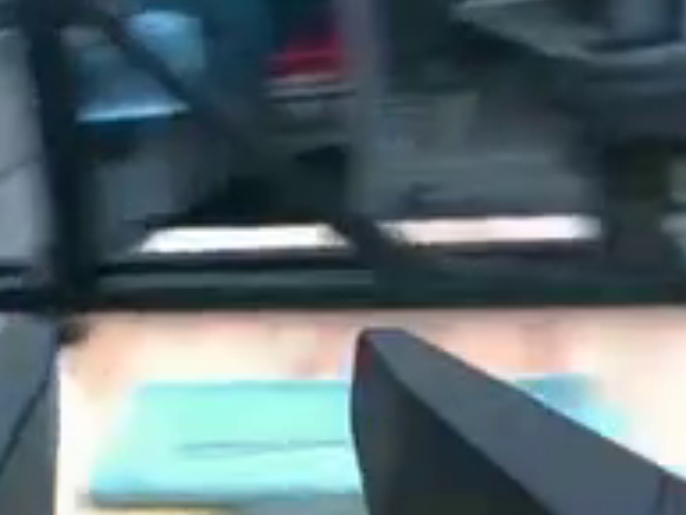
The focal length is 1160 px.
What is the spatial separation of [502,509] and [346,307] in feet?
2.271

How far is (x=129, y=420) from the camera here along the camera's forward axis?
0.616 m

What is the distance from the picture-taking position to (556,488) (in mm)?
79

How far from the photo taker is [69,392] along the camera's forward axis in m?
0.672

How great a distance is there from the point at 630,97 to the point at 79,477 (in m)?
0.363

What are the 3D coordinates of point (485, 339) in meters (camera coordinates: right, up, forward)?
(0.078, -0.047, 0.714)

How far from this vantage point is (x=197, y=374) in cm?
68.9

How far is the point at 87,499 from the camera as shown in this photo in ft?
1.797

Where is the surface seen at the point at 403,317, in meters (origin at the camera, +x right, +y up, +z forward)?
(0.033, -0.037, 0.754)

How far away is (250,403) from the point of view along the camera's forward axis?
2.066ft

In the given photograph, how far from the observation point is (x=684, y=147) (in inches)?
28.02

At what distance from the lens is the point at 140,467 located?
1.858ft

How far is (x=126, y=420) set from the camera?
616 mm

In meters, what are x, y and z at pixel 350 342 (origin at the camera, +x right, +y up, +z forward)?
(0.000, -0.051, 0.719)
